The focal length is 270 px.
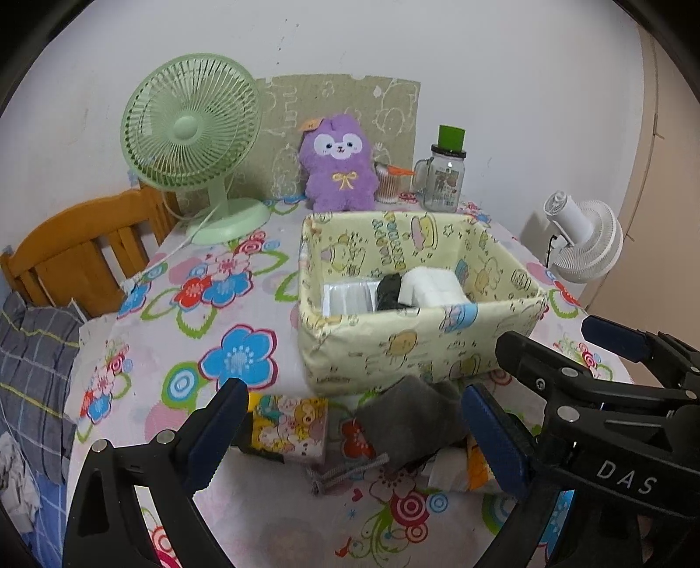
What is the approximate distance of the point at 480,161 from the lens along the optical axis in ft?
1.882

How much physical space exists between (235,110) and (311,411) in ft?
1.223

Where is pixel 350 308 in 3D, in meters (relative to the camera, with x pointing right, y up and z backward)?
(-0.002, -0.003, -0.293)

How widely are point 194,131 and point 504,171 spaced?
0.734 metres

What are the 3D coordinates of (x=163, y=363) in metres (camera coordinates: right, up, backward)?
(-0.204, -0.063, -0.234)

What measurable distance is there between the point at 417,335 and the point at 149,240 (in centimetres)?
69.4

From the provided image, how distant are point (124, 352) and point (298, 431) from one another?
0.248m

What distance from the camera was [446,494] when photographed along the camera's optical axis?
6.25 inches

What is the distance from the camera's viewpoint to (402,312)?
0.159 meters

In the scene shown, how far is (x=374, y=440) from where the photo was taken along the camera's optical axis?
175 millimetres

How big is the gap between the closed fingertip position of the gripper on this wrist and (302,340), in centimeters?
5.4

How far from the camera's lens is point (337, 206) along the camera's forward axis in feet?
1.518

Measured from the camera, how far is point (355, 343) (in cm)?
15.9

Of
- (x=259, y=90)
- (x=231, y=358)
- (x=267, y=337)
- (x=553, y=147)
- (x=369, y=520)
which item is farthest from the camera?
(x=553, y=147)

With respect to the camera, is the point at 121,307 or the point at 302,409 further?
the point at 121,307

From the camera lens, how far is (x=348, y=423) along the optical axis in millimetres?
206

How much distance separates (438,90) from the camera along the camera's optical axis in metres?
0.439

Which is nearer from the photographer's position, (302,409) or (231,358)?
(302,409)

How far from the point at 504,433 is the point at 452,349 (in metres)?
0.124

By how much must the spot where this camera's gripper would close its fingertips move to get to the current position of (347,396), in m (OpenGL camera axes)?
(-0.005, -0.044, -0.093)

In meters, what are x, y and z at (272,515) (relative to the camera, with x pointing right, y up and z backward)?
(-0.058, -0.153, -0.145)

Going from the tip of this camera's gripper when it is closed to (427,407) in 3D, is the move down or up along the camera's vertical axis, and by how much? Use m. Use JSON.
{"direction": "down", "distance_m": 0.038}

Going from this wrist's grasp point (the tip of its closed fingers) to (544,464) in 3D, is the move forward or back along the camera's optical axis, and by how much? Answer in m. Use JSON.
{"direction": "back", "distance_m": 0.080}

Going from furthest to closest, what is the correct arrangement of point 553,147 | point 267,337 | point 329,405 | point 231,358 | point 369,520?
point 553,147
point 267,337
point 231,358
point 329,405
point 369,520

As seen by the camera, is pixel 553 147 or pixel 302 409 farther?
pixel 553 147

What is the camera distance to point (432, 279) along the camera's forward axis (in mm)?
257

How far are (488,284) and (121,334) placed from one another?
448 mm
